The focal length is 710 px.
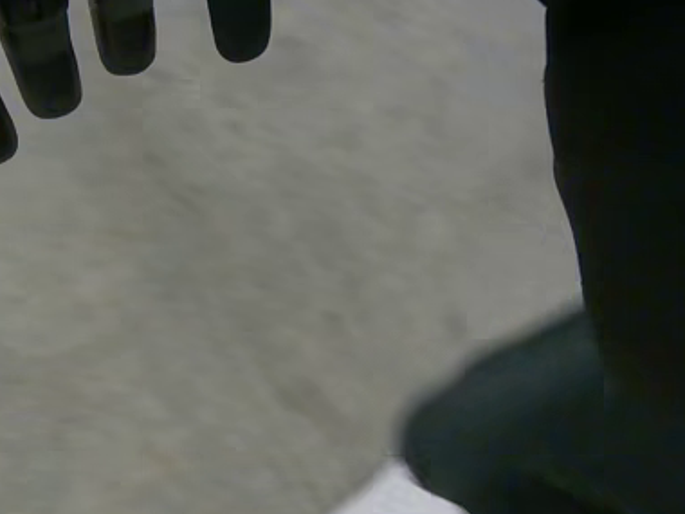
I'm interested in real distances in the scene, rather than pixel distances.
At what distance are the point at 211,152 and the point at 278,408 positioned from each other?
243 millimetres

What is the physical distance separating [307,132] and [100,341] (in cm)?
28.2

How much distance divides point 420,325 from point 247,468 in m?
0.227

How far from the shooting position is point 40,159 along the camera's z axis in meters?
0.581

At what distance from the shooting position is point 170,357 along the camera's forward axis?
1.981 ft

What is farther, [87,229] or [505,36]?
[505,36]

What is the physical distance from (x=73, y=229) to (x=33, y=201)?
40mm

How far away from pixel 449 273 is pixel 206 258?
0.850 feet

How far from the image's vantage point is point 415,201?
2.432 ft

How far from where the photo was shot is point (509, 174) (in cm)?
80.1

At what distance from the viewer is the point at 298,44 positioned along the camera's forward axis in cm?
70.8

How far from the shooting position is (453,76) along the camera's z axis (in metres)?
0.787

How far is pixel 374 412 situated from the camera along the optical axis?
68.4cm

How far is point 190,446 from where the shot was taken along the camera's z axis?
1.966 feet

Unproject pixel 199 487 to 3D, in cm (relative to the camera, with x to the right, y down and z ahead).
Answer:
(-12.5, 20.2, 59.7)

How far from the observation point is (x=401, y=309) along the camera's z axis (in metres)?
0.715

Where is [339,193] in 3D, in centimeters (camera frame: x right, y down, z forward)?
(-0.4, -6.1, 70.4)

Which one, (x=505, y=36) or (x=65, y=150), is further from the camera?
(x=505, y=36)

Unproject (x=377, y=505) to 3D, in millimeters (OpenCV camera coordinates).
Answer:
(31, 219, 614)

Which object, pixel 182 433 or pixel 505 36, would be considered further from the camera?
pixel 505 36

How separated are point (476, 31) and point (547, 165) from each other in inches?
6.50
